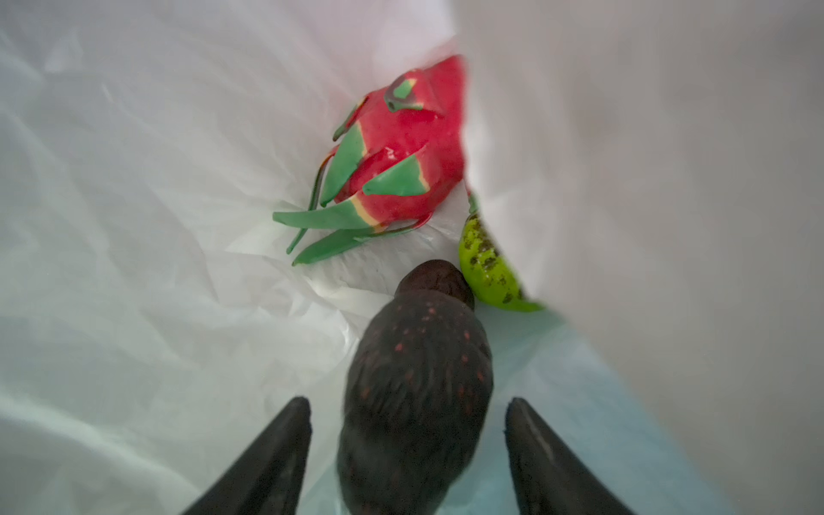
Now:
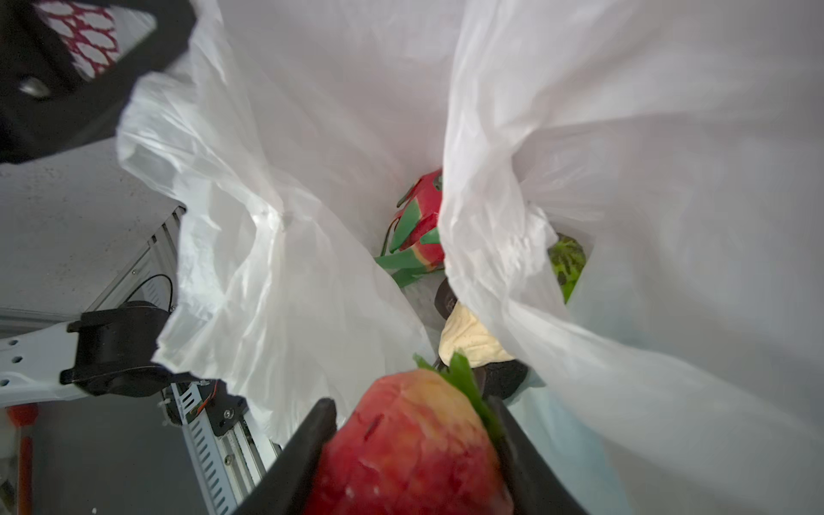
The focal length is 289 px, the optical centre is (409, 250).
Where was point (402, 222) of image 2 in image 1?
[337, 160]
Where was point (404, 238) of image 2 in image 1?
[341, 185]
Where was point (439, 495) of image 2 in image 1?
moved
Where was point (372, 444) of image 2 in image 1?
moved
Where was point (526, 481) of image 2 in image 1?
on the gripper
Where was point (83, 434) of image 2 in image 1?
out of view
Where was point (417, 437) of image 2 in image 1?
moved
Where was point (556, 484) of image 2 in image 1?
on the gripper
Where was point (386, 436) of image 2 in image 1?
moved
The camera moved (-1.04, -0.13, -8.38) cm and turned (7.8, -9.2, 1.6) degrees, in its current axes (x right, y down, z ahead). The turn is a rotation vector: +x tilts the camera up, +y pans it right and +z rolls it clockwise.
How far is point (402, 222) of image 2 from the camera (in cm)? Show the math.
Same point in image 1: (337, 160)
Lens distortion: small
Without the rotation = (337, 160) rotated by (-7.8, 9.2, -1.6) degrees = (385, 205)
Disparity in x = 385 - 402 = -17 px
Pixels from centre = 385 - 409 = -24 px
Depth = (focal length × move right - pixels from centre × move ahead) / disparity = (289 × (-1.04) - (-24) × (-8.38)) / (-17) = (-300.56 - 201.12) / (-17) = -501.68 / (-17) = 29.5 cm
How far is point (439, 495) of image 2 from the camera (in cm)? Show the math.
Same point in image 1: it moved, so can't triangulate
Depth by eye ≈ 6.4 cm
